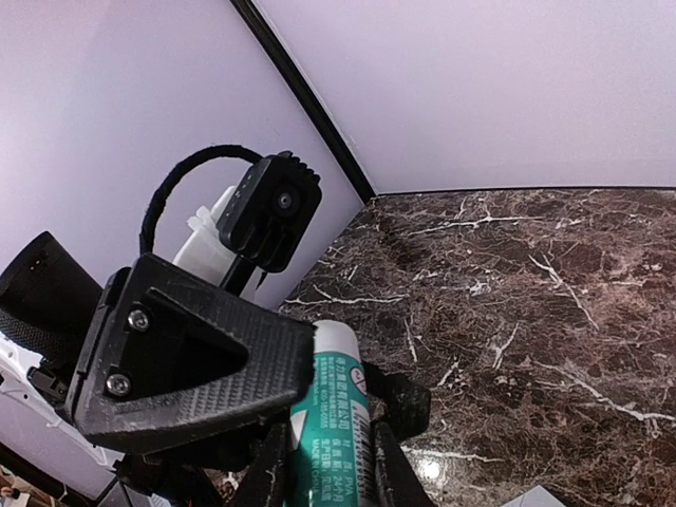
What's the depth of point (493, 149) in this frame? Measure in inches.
24.1in.
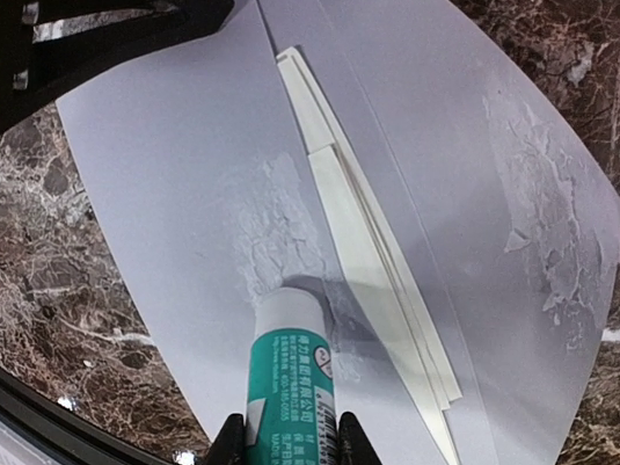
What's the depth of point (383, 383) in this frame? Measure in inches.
5.1in.
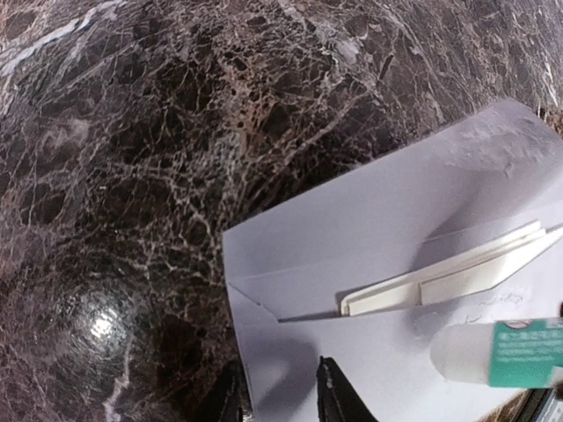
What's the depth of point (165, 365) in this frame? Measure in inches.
3.5in.
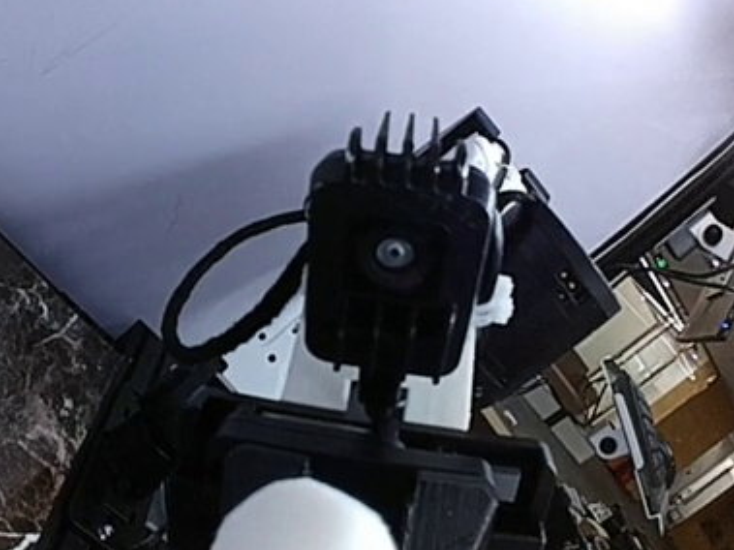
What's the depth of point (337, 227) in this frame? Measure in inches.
5.3in.
